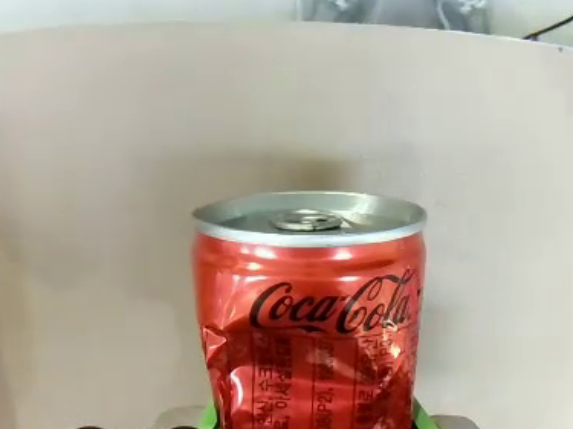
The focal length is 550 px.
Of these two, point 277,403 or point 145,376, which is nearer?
point 277,403

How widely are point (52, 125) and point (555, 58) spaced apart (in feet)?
0.490

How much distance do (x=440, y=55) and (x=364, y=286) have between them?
0.268 feet

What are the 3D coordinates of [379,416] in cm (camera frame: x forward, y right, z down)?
(10.7, 1.9, 4.1)

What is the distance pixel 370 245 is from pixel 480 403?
0.109 meters

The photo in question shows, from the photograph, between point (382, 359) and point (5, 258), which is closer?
point (382, 359)

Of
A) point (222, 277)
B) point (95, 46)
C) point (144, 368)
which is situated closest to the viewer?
point (222, 277)

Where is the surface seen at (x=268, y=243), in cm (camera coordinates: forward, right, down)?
(10.0, -0.3, 0.5)

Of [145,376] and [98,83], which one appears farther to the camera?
[145,376]

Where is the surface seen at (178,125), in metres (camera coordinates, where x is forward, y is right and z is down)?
(0.148, -0.029, -0.024)

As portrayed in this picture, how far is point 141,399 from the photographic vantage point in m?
0.166

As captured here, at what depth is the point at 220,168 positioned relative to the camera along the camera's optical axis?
152 millimetres

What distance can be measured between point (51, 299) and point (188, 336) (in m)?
0.044

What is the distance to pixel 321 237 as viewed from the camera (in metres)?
0.100

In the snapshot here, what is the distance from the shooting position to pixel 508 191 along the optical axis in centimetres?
16.0

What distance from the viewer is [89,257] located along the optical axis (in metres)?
0.154

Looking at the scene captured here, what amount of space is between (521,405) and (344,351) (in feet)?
0.371

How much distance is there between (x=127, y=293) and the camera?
0.158 meters

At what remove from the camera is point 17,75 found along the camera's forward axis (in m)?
0.141

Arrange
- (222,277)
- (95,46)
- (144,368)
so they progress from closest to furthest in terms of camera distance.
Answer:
1. (222,277)
2. (95,46)
3. (144,368)

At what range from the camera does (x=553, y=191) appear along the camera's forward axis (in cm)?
16.1

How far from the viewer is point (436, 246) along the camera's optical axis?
0.531 feet
